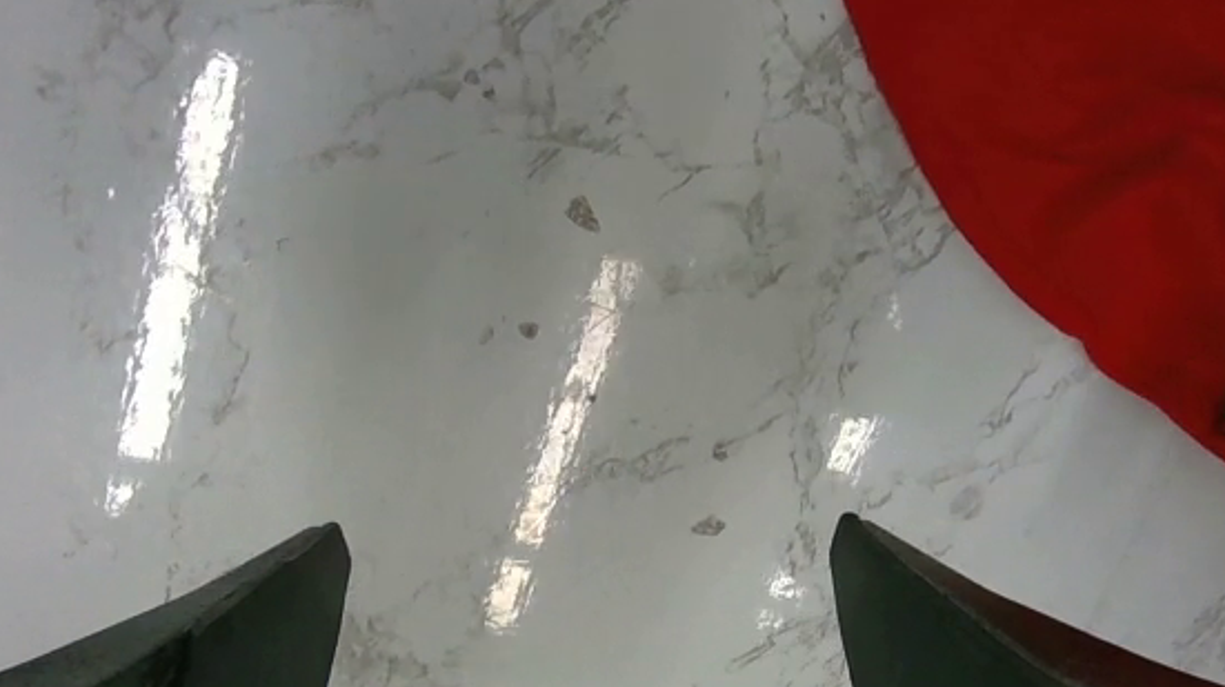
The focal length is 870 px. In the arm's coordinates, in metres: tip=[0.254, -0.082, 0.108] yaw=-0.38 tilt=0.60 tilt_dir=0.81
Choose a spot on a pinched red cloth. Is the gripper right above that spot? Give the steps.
Pinched red cloth: at (1079, 54)
Spot straight below the gripper: (500, 390)
Gap right in the image ≈ 0.164 m
Gap up in the image ≈ 0.088 m
Image right, in the arm's axes = (cos(yaw), sin(yaw)) = (cos(-0.38), sin(-0.38)) = (0.929, -0.371)
Image up, in the arm's axes = (-sin(yaw), cos(yaw)) = (0.371, 0.929)
Move = gap right × image right + gap up × image up = 0.164 × (0.929, -0.371) + 0.088 × (0.371, 0.929) = (0.185, 0.021) m
Target = tip + move = (0.254, -0.082) + (0.185, 0.021) = (0.439, -0.061) m
Distance to move = √(0.185² + 0.021²) = 0.186 m
Lined up (within 0.02 m)? 0.186 ≥ 0.02, so no
